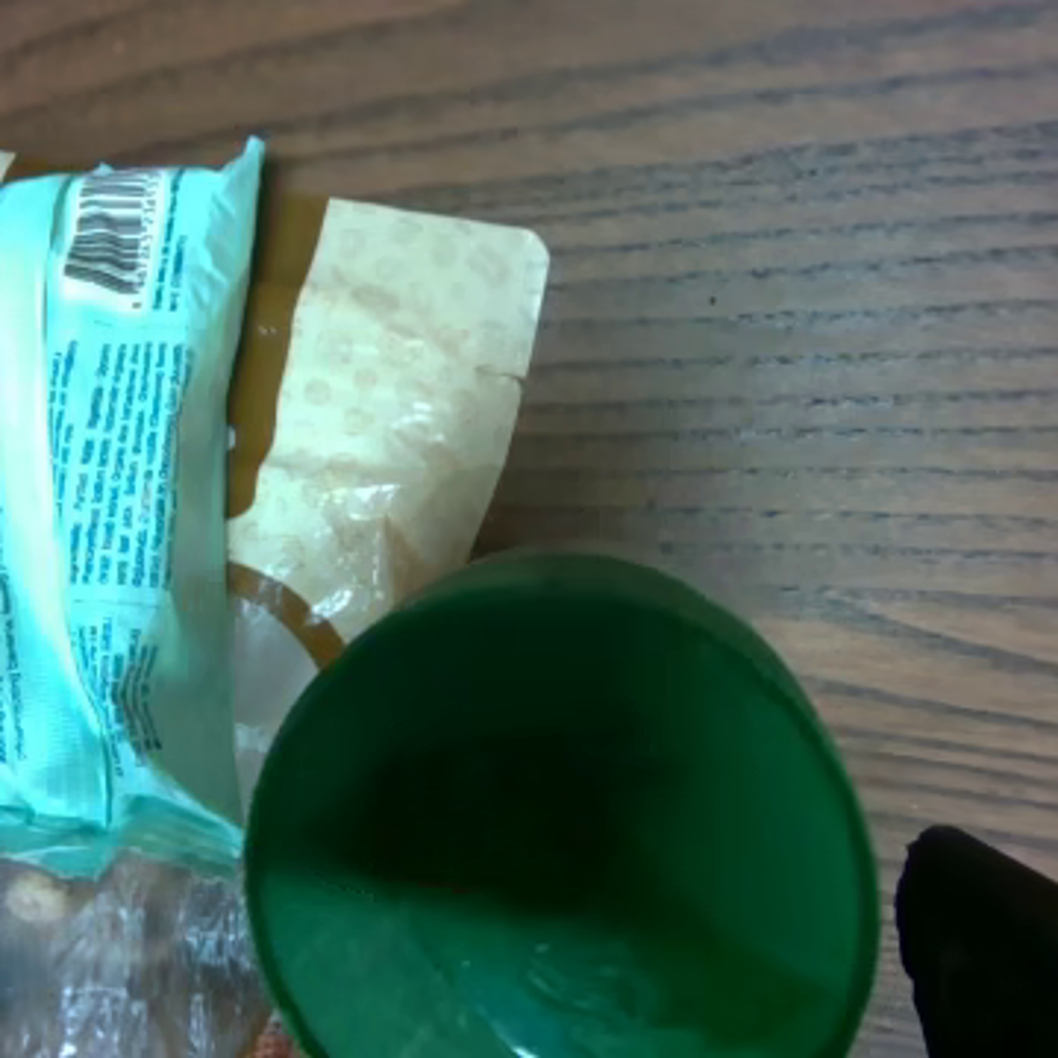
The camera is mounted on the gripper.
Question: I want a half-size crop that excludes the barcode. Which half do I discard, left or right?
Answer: left

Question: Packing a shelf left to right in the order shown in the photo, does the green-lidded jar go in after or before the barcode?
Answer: after

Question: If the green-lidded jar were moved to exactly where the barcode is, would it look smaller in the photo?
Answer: yes

